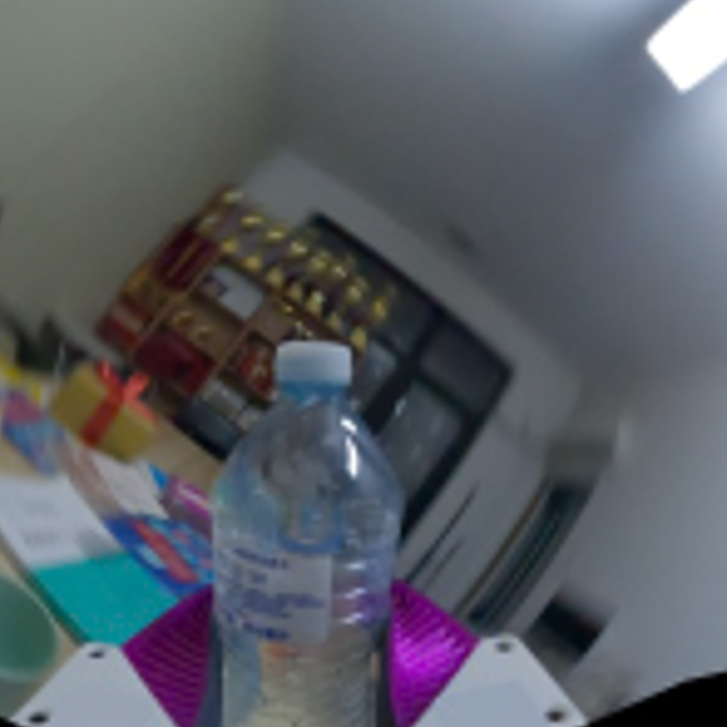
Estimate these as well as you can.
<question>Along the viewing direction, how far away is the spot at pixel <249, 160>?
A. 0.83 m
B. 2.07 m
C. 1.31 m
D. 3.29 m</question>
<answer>D.</answer>
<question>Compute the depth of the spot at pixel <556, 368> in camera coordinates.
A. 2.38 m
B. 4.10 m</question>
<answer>B.</answer>
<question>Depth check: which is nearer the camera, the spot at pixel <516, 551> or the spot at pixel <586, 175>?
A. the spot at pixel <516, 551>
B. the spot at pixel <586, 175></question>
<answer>B.</answer>
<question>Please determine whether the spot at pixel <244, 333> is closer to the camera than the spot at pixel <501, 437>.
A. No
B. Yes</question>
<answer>B.</answer>
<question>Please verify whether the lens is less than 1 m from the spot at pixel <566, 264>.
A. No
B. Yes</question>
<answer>A.</answer>
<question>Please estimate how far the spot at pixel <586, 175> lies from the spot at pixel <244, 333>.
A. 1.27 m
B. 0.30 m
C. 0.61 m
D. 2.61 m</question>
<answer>D.</answer>
